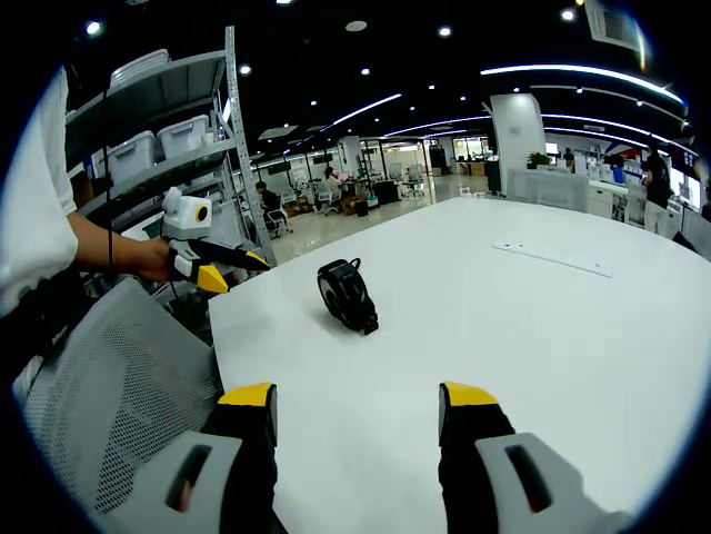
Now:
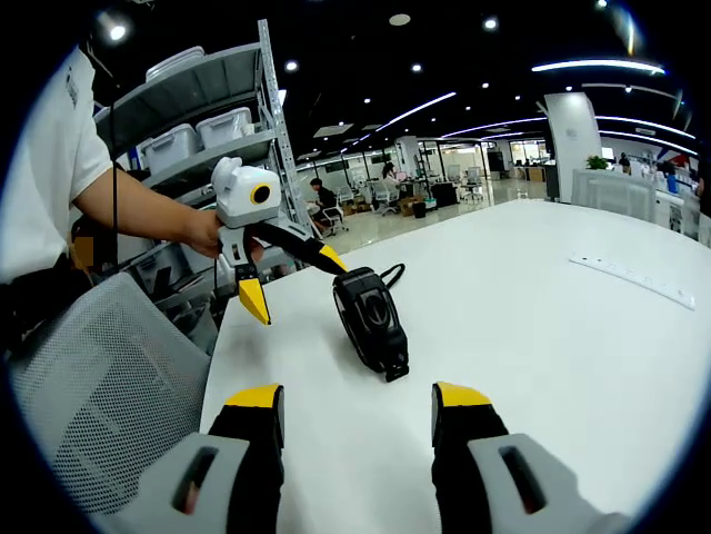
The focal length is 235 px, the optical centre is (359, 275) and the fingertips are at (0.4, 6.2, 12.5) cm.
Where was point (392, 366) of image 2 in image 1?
[367, 323]
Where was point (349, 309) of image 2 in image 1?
[334, 288]
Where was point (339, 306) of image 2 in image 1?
[323, 289]
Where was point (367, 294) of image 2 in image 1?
[347, 276]
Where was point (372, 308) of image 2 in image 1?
[352, 285]
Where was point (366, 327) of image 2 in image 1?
[348, 298]
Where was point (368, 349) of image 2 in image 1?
[350, 313]
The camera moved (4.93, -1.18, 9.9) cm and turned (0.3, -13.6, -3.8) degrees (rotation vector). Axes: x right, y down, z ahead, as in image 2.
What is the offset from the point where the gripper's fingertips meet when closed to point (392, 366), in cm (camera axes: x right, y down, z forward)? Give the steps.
Same point in image 1: (367, 323)
Lens distortion: too large to triangulate
Depth ~ 19.5 cm
Right of the camera ~ 3.0 cm
Down from the camera ~ 8.0 cm
Offset = (right, down, depth) - fingertips = (3.0, 8.0, 19.5) - (0.4, 6.2, 12.5) = (2.6, 1.8, 7.0) cm
Between the fingers? no
